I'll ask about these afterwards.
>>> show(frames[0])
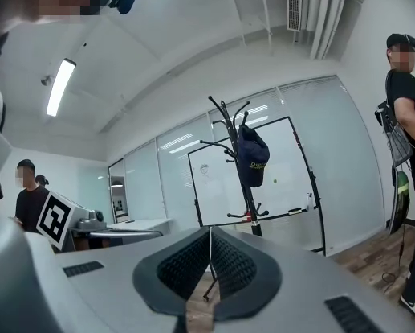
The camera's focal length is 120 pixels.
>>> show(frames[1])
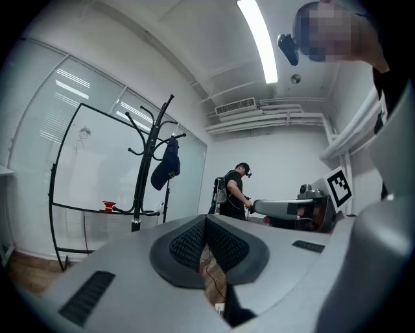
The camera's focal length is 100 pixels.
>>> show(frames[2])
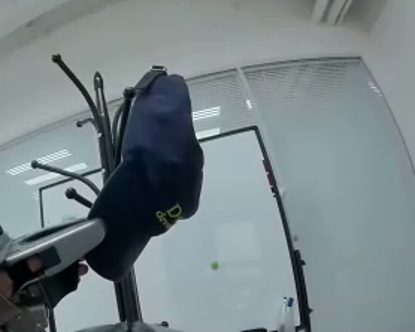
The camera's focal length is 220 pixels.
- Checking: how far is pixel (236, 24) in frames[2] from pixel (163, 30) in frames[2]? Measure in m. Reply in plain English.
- The distance separating pixel (236, 24) in frames[2] and pixel (163, 30) in frames[2] is roughly 0.57 meters.
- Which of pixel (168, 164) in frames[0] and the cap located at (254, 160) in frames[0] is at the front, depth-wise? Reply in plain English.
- When pixel (168, 164) in frames[0] and the cap located at (254, 160) in frames[0] are compared by distance to the camera, the closer is the cap located at (254, 160) in frames[0].
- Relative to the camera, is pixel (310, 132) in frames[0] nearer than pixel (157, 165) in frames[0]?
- yes
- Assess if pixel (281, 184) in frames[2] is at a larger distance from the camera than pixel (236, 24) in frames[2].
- no
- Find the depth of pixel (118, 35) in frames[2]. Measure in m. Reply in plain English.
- Relative to the camera, pixel (118, 35) in frames[2] sits at a depth of 1.77 meters.
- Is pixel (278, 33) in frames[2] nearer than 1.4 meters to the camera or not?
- no
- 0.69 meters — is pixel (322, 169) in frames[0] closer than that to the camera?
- no
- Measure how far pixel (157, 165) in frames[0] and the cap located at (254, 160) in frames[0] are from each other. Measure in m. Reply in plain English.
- Pixel (157, 165) in frames[0] and the cap located at (254, 160) in frames[0] are 1.90 meters apart.
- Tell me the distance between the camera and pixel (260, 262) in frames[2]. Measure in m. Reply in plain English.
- As far as I can tell, pixel (260, 262) in frames[2] is 0.87 meters from the camera.
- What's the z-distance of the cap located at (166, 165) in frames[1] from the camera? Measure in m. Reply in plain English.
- As far as I can tell, the cap located at (166, 165) in frames[1] is 0.44 meters from the camera.
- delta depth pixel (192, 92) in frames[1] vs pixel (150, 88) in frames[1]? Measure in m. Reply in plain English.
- The depth of pixel (192, 92) in frames[1] minus the depth of pixel (150, 88) in frames[1] comes out to 0.83 meters.
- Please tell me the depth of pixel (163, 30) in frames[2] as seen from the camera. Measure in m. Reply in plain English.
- Measured from the camera, pixel (163, 30) in frames[2] is 1.78 meters away.
